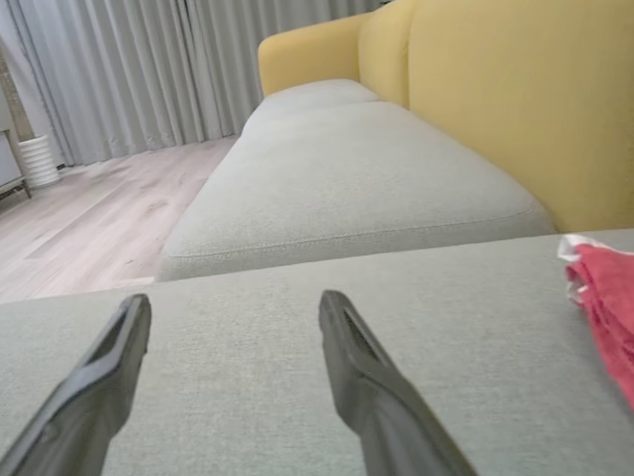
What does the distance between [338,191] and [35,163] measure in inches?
118.98

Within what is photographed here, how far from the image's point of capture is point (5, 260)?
1605mm

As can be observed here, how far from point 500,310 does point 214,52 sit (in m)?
3.544

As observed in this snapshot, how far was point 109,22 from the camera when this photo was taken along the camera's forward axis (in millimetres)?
3234

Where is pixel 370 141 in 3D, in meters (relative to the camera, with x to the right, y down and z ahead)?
(0.102, -0.194, 0.914)

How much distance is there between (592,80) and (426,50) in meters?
0.789

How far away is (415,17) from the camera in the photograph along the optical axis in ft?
4.673

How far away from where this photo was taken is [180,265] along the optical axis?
60.2cm

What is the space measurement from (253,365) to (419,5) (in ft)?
4.782

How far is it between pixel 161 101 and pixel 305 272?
11.594 ft

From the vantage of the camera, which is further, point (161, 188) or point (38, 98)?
point (38, 98)

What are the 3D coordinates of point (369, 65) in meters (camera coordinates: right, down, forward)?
(0.235, -0.821, 2.176)

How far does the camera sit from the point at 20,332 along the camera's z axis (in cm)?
35.4

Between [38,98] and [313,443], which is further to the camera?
[38,98]

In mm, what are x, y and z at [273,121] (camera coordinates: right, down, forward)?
(-144, -373, 1393)

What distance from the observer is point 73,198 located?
97.12 inches

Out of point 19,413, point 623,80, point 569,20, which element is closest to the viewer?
point 19,413

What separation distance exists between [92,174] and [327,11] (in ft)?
7.049

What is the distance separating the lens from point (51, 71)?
331.7 cm

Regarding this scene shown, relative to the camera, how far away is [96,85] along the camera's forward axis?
11.127 ft

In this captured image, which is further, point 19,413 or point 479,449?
point 19,413

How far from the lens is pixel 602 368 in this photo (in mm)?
260

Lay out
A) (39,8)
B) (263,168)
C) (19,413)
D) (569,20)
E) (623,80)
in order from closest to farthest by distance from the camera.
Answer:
(19,413)
(623,80)
(569,20)
(263,168)
(39,8)
